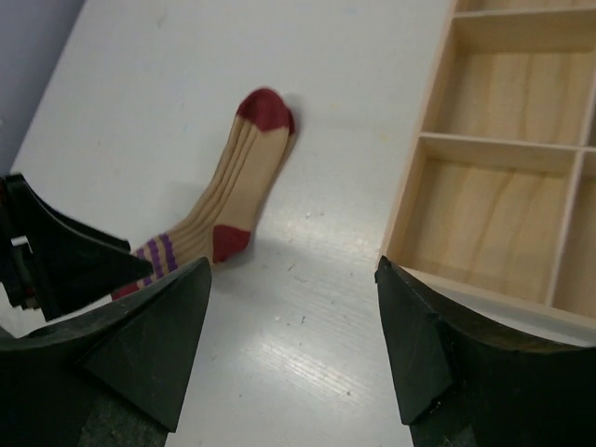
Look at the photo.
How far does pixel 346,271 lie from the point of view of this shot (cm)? ~34.0 cm
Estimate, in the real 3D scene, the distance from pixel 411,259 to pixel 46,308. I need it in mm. ~286 mm
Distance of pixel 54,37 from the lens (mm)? ~702 mm
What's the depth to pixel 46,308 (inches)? ~10.4 in
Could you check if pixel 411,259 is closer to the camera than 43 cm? yes
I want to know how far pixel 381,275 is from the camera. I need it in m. ~0.138 m
